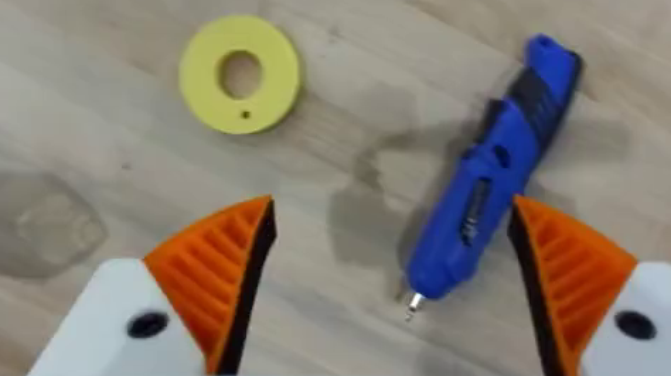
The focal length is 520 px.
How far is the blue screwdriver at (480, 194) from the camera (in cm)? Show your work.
Actual size ≈ 20.1 cm
Edges: (425, 299), (560, 46)
Size in pixels = √((560 − 425)² + (299 − 46)²) = 287 px
Distance from the camera = focal length × actual size / size in pixels = 520 × 20.1 / 287 = 36.4 cm
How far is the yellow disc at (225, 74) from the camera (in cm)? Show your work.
Actual size ≈ 8.9 cm
Edges: (180, 74), (299, 74)
Size in pixels = 299 − 180 = 119 px
Distance from the camera = focal length × actual size / size in pixels = 520 × 8.9 / 119 = 38.9 cm
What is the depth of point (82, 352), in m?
0.11
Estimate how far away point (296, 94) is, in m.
0.39
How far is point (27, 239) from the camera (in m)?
0.42
